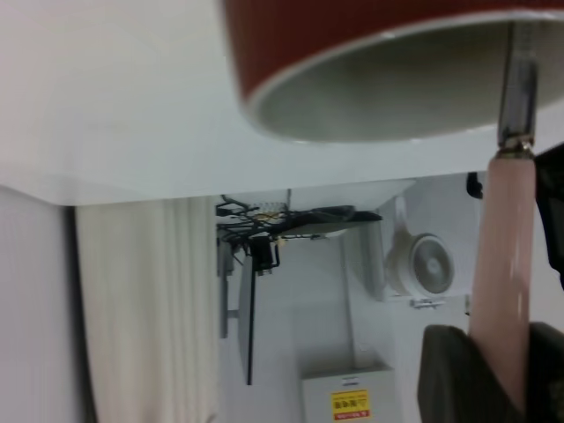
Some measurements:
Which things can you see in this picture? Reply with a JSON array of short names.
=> ["red cup with a pale inside", "pink and silver utensil", "black gripper", "white table", "pale curtain", "white box with a yellow and red label", "white device with a round grey front", "black cables"]
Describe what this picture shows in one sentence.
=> A black gripper holds a pink and silver utensil next to a red cup with a pale inside on a white table, with a curtain, cables and white equipment in the background.
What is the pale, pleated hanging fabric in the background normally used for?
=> It is a curtain, normally used to cover a window or screen off a space.
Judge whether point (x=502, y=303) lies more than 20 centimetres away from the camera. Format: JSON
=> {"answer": false}
